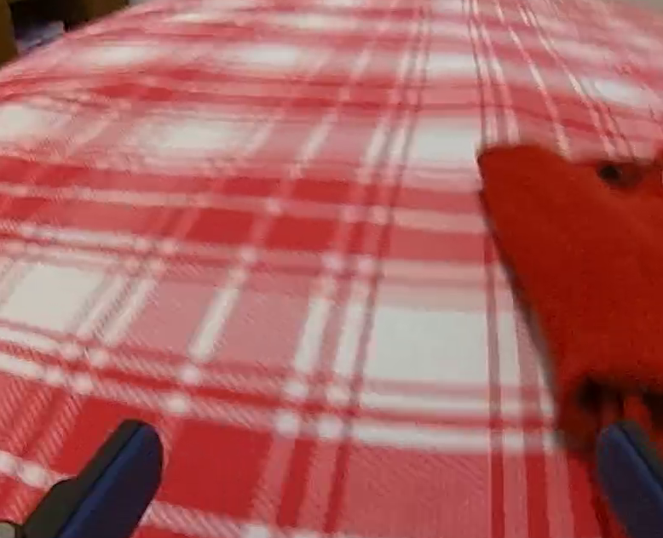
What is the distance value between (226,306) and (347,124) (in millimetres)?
175

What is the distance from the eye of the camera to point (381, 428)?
0.156 m

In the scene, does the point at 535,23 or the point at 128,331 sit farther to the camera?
the point at 535,23

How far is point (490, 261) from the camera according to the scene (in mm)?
218

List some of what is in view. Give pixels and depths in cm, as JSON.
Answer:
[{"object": "red-and-white plaid bedspread", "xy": [221, 289], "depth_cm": 20.8}]

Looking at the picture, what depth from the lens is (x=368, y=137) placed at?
31.4 cm

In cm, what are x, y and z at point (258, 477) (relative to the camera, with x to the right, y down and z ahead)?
(-2.2, 6.1, 14.3)

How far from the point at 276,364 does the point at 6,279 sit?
141 mm

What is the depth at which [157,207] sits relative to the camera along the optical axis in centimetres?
25.6

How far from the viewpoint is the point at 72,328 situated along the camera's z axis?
0.621ft

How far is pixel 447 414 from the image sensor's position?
6.24 inches

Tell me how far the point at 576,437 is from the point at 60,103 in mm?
416

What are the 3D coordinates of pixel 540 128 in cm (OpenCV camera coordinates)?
(14.2, -9.7, 32.7)

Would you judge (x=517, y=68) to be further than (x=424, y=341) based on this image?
Yes

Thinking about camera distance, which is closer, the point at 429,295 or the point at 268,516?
the point at 268,516

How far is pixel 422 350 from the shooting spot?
180 millimetres

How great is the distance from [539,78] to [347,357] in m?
0.356

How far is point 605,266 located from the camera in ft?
0.597
